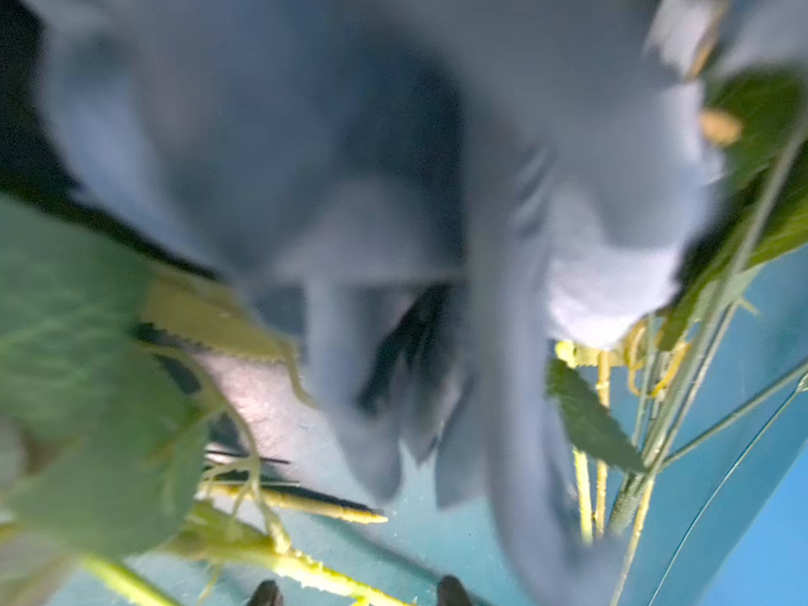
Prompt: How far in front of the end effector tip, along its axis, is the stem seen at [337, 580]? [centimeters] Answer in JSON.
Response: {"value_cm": 4.3}

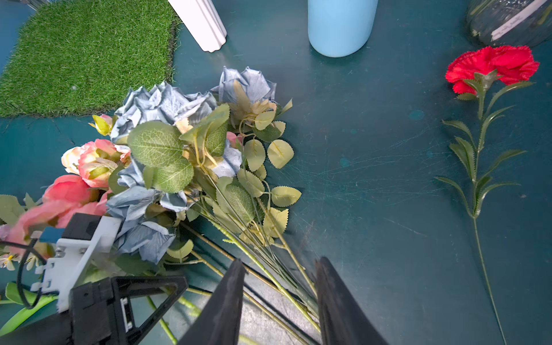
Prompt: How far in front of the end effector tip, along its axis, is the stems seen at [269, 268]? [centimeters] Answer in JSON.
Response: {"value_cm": 10.7}

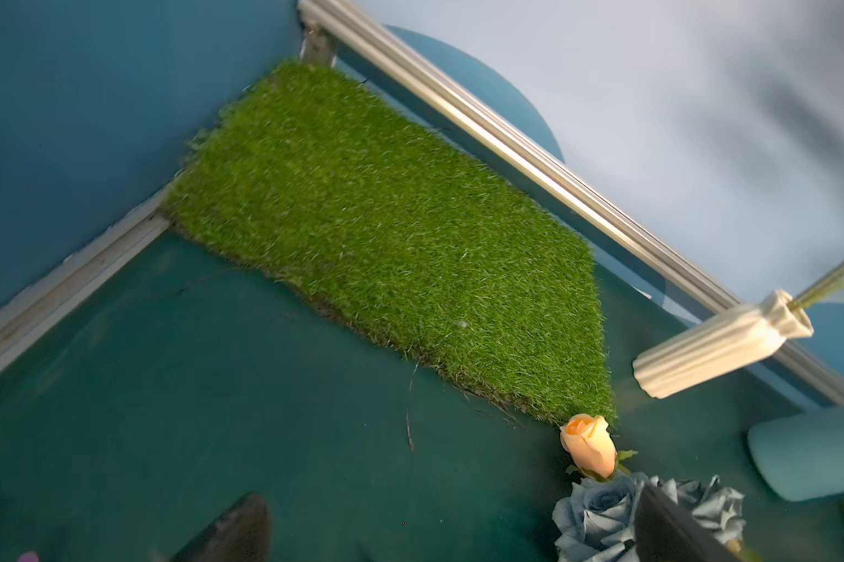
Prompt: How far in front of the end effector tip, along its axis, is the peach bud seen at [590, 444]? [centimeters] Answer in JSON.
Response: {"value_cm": 17.3}

